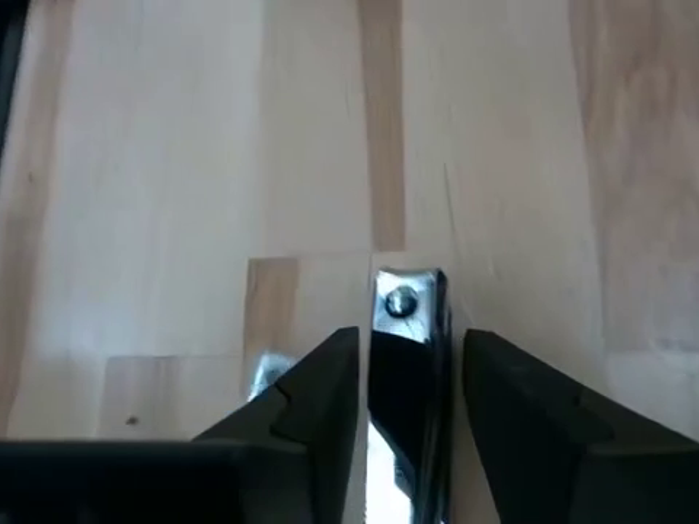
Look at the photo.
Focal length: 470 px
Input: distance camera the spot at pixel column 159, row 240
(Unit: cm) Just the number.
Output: 12.1
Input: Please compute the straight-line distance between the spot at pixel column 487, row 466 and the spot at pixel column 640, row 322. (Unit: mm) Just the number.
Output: 40
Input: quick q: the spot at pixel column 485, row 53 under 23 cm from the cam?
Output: Yes.
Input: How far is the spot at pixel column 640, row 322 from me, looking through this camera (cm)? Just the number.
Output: 8.6
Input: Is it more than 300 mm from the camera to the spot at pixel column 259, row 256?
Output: No.
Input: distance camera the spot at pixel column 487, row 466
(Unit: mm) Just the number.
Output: 89
